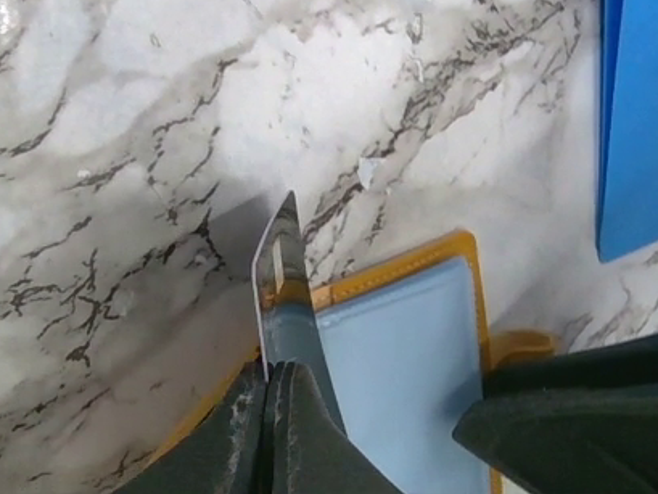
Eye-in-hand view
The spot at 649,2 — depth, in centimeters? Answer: 25.6
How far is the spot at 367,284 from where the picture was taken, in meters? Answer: 0.204
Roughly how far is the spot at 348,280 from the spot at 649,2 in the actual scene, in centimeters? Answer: 15.6
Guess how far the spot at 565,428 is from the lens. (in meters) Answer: 0.192
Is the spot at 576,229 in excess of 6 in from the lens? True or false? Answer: True.
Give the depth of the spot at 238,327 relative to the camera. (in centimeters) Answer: 18.1
